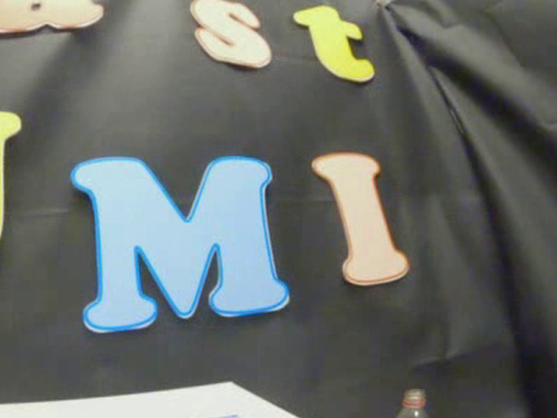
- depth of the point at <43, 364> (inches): 22
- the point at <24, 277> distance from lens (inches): 23
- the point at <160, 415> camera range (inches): 16
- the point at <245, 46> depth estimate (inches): 39
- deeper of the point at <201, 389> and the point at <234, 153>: point at <234, 153>
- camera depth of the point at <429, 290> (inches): 38
